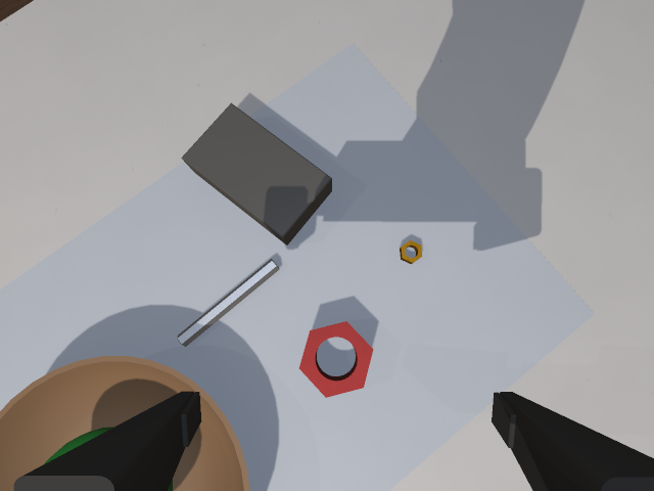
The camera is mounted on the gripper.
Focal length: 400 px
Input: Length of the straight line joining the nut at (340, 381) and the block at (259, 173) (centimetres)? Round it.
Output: 13 cm.
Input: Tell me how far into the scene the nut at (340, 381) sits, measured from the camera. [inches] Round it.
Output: 9 in.
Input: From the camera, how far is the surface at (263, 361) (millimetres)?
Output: 252 mm.
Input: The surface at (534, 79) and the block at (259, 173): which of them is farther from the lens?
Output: The surface at (534, 79).
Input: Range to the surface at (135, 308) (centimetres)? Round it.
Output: 26 cm.
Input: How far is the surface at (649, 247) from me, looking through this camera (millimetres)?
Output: 263 mm.
